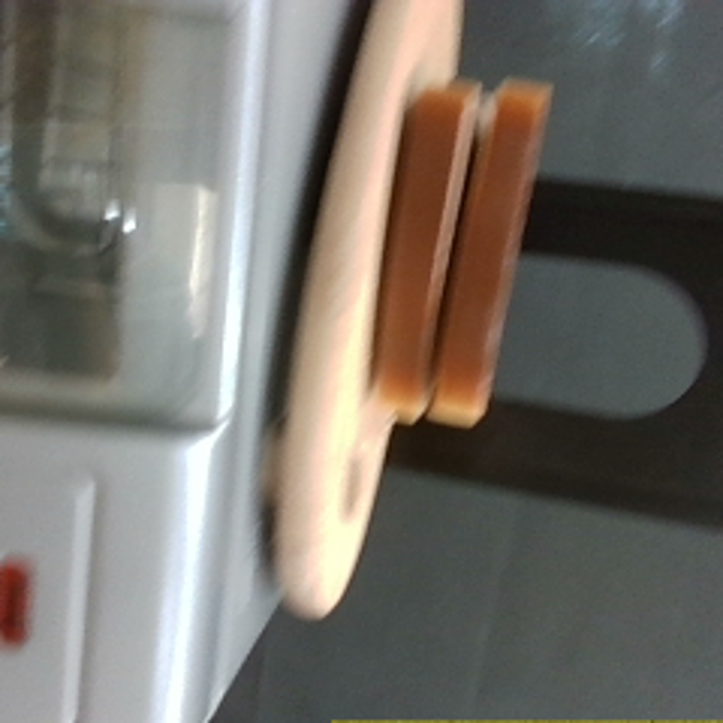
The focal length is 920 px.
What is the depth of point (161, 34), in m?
0.170
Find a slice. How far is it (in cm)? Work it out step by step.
Location: (510, 152)
Endpoints: (452, 422), (521, 82)
Size in pixels = √((521 − 452)² + (422 − 82)²) = 347 px
Physical size ≈ 8.3 cm
Distance = focal length × physical size ÷ size in pixels = 920 × 8.3 ÷ 347 = 22.0 cm
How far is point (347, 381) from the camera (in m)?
0.208
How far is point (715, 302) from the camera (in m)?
0.308
